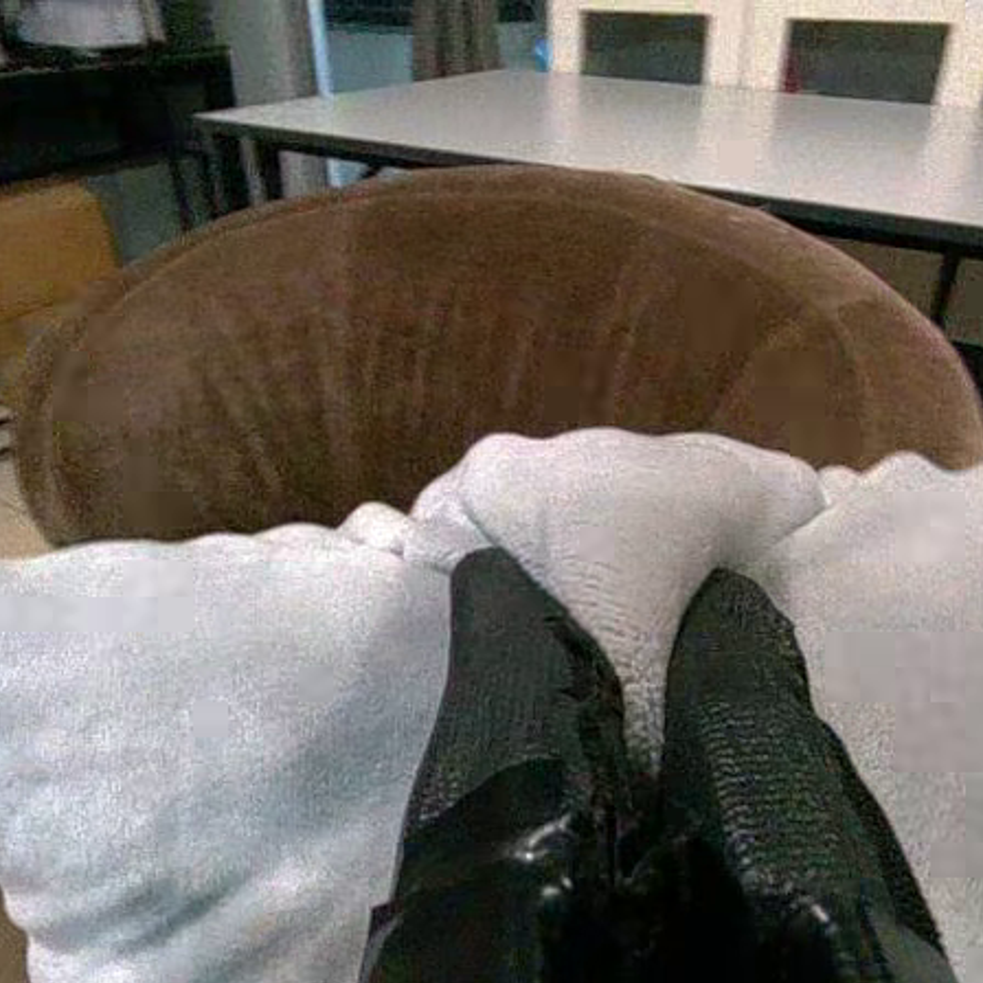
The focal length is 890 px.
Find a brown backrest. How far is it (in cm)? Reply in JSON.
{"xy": [303, 360], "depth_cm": 83.8}
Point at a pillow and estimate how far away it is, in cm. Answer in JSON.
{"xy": [172, 736], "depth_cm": 10.1}
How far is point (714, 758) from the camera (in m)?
0.062
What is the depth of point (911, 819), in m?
0.094
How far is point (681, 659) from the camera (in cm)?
7.1
